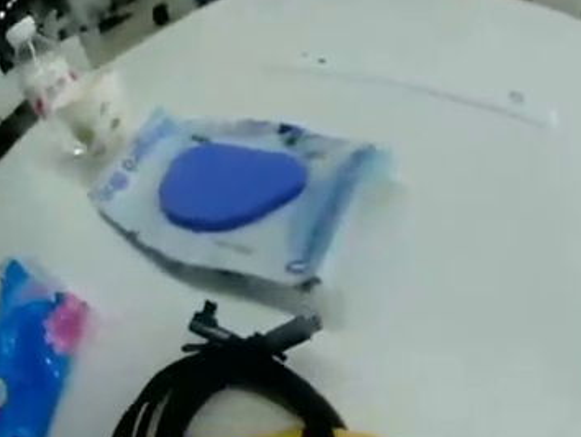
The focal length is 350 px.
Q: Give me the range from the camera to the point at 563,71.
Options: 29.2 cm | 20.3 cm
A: 29.2 cm
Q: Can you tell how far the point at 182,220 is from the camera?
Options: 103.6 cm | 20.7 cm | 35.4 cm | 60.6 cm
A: 20.7 cm
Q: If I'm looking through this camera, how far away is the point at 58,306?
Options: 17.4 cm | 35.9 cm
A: 17.4 cm
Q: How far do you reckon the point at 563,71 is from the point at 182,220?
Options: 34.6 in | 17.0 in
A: 17.0 in
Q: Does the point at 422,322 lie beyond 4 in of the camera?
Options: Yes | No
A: Yes
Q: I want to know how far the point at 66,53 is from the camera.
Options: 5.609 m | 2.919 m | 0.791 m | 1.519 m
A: 1.519 m
